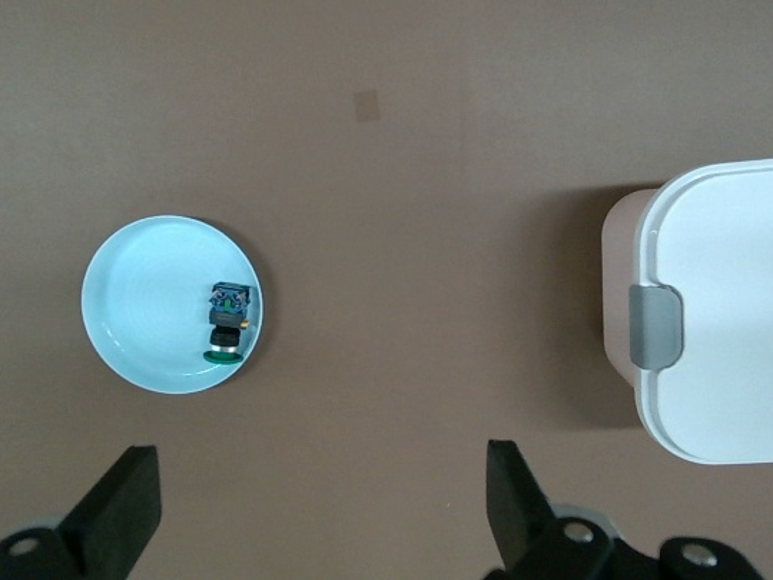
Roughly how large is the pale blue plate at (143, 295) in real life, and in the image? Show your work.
Actual span ≈ 18.4 cm
Opposite edges: (132, 224), (212, 385)
Span in the image = sqrt((212 - 132)^2 + (385 - 224)^2) = 180 px
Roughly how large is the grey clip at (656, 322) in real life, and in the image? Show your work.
Actual span ≈ 6.5 cm
Opposite edges: (656, 285), (656, 371)
Span in the image = 371 - 285 = 86 px
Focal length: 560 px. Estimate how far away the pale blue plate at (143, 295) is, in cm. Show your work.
Depth = focal length * actual span / span in the image = 560 * 18.4 / 180 = 57.2 cm
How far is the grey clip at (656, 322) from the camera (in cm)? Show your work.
Depth = focal length * actual span / span in the image = 560 * 6.5 / 86 = 42.3 cm
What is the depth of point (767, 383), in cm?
41.6
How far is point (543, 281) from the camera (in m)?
0.568
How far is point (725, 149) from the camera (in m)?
0.549
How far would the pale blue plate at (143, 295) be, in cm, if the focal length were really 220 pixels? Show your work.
Depth = focal length * actual span / span in the image = 220 * 18.4 / 180 = 22.5 cm
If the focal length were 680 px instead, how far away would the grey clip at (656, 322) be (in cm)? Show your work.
Depth = focal length * actual span / span in the image = 680 * 6.5 / 86 = 51.4 cm
